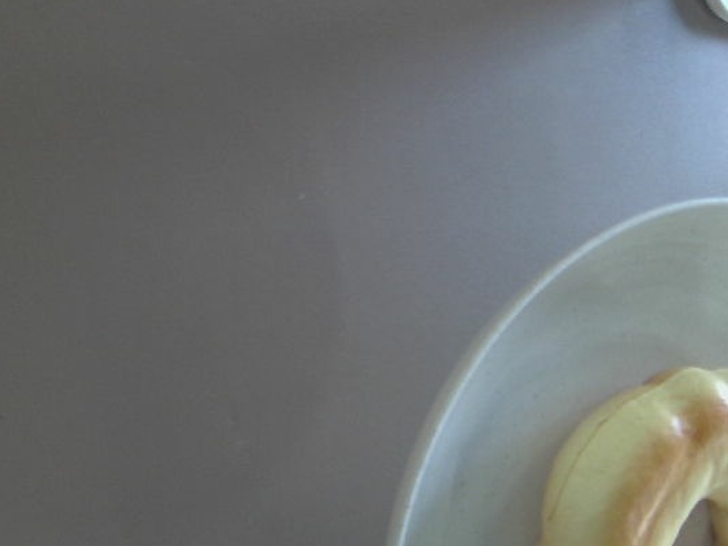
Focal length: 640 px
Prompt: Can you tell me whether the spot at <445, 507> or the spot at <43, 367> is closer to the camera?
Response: the spot at <445, 507>

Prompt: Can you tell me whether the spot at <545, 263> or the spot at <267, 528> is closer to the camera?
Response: the spot at <267, 528>

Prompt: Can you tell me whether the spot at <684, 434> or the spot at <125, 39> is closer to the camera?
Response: the spot at <684, 434>

